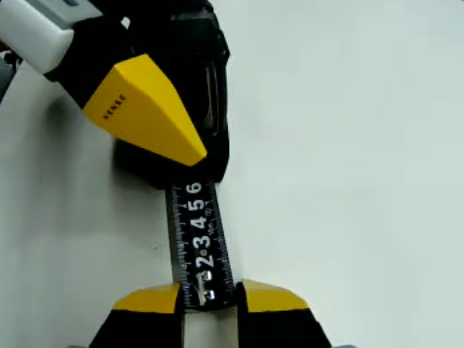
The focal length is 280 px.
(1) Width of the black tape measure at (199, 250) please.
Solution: About 2.4 centimetres.
